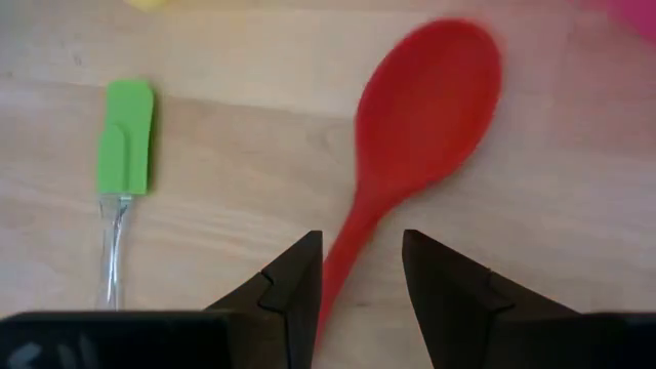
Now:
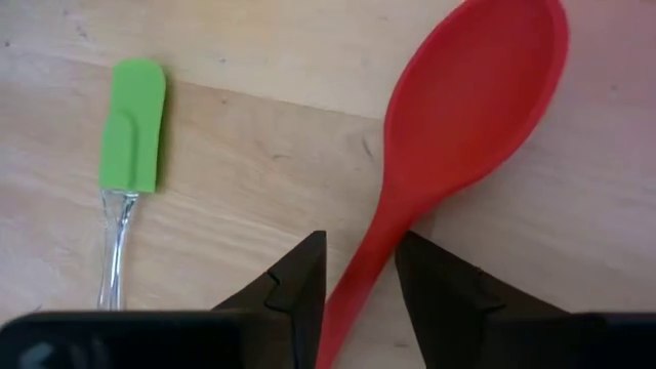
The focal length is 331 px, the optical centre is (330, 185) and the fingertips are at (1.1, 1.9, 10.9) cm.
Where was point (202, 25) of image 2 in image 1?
[184, 46]
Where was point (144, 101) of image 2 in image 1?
[134, 115]
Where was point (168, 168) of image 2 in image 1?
[158, 172]
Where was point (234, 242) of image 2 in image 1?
[222, 232]
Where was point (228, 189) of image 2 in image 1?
[213, 185]
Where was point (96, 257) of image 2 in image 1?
[95, 257]
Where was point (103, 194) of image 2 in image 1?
[99, 198]
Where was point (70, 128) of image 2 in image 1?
[67, 143]
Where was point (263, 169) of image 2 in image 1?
[245, 167]
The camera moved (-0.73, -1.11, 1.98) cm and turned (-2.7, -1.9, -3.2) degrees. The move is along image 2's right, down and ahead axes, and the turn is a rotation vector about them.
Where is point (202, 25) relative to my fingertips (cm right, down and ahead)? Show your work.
Same point in image 1: (184, 46)
Lens distortion: small
Corrected for the turn = (184, 46) rotated by (2.7, 1.9, 3.2) degrees = (202, 22)
Disparity in y = 22 - 25 = -3 px, too small to triangulate
Depth ≈ 13.6 cm
Right of the camera = (x - centre x) × depth / focal length = (202 - 330) × 13.6 / 331 = -5.3 cm
Down from the camera = (y - centre y) × depth / focal length = (25 - 185) × 13.6 / 331 = -6.6 cm
Offset = (right, down, depth) - fingertips = (-5.3, -6.6, 13.6) - (1.1, 1.9, 10.9) = (-6.4, -8.5, 2.7) cm
Would the fingertips close on that exact spot? no
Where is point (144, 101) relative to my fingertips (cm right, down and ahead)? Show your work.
Same point in image 1: (134, 115)
Lens distortion: small, but the shift is too small to rely on once the turn is undone
Depth ≈ 14.1 cm
Right of the camera = (x - centre x) × depth / focal length = (144 - 330) × 14.1 / 331 = -7.9 cm
Down from the camera = (y - centre y) × depth / focal length = (101 - 185) × 14.1 / 331 = -3.6 cm
Offset = (right, down, depth) - fingertips = (-7.9, -3.6, 14.1) - (1.1, 1.9, 10.9) = (-9.0, -5.5, 3.2) cm
Would the fingertips close on that exact spot? no
